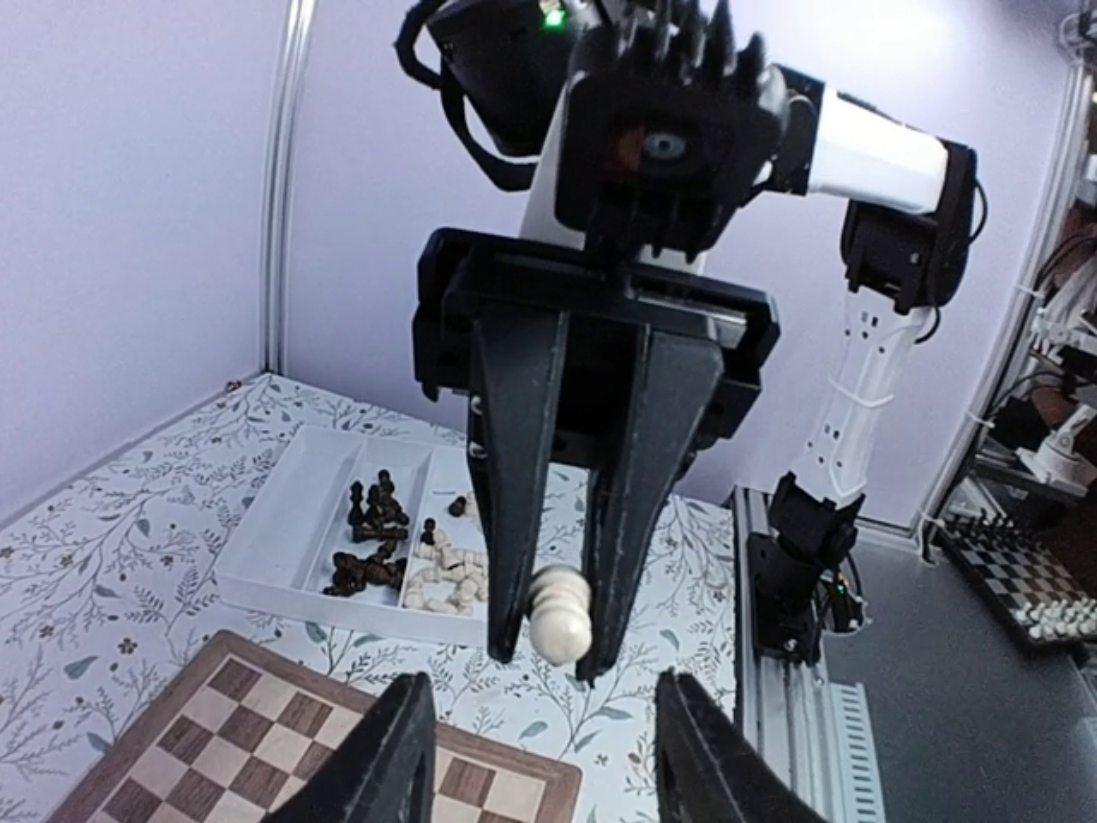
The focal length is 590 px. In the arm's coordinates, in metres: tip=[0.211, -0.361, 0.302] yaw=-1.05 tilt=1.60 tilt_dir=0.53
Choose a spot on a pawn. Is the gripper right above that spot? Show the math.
Pawn: at (563, 614)
Spot straight below the gripper: below the image
Gap right in the image ≈ 0.002 m
Gap up in the image ≈ 0.018 m
Image right, in the arm's axes = (cos(yaw), sin(yaw)) = (cos(-1.05), sin(-1.05)) = (0.498, -0.867)
Image up, in the arm's axes = (-sin(yaw), cos(yaw)) = (0.867, 0.498)
Move = gap right × image right + gap up × image up = 0.002 × (0.498, -0.867) + 0.018 × (0.867, 0.498) = (0.017, 0.007) m
Target = tip + move = (0.211, -0.361) + (0.017, 0.007) = (0.228, -0.354) m
Length of the move = √(0.017² + 0.007²) = 0.018 m
Lined up (within 0.02 m)? 0.018 < 0.02, so yes
